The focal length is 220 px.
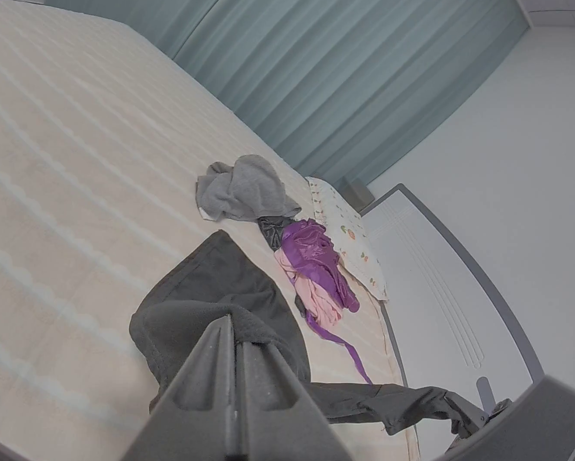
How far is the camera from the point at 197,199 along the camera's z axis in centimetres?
41.9

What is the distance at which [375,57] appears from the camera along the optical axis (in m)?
1.23

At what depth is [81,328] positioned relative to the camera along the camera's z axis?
0.16 meters

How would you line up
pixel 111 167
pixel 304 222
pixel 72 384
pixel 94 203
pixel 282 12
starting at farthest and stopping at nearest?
pixel 282 12
pixel 304 222
pixel 111 167
pixel 94 203
pixel 72 384

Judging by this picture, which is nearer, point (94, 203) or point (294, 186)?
point (94, 203)

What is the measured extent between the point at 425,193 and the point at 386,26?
1101mm

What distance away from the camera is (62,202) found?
0.19 m

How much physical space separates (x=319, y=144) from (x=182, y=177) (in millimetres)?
1337

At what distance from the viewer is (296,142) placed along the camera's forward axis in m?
1.56

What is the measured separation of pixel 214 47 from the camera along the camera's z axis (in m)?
1.14

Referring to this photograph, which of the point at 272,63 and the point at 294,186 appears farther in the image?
the point at 272,63

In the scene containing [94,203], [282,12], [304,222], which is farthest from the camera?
[282,12]

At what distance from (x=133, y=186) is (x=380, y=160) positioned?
175.9 cm

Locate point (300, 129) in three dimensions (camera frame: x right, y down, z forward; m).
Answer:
(0.114, -0.704, 1.508)

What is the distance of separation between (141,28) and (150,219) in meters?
1.74

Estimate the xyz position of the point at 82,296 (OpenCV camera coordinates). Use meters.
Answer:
(-0.213, 0.078, 0.172)

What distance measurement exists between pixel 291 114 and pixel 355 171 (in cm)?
67.3

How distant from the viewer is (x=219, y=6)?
3.223ft

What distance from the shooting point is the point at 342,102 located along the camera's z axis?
140.9 cm

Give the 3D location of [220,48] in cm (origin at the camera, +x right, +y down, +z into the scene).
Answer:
(-39.1, -119.9, 115.1)

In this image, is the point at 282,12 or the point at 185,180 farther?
the point at 282,12

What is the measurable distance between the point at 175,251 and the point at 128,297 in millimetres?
111

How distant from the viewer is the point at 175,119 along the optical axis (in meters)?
0.56
